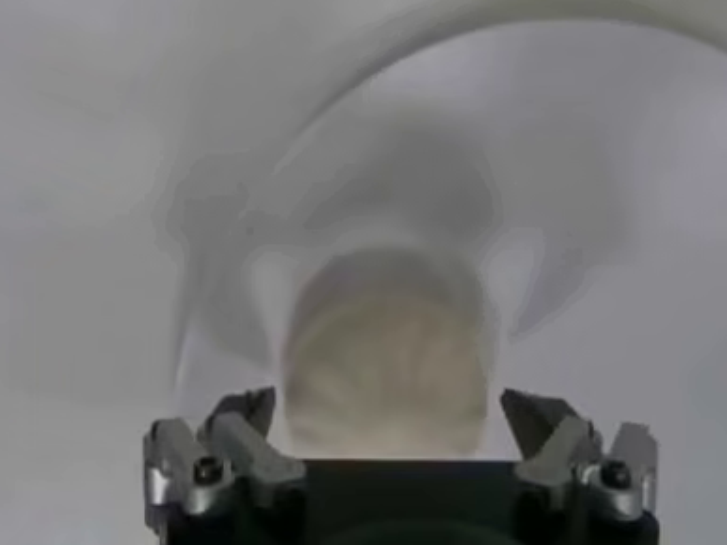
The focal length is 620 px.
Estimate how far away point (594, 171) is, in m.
0.262
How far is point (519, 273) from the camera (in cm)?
26.2
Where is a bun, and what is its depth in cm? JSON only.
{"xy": [384, 359], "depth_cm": 23.9}
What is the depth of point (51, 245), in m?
0.247
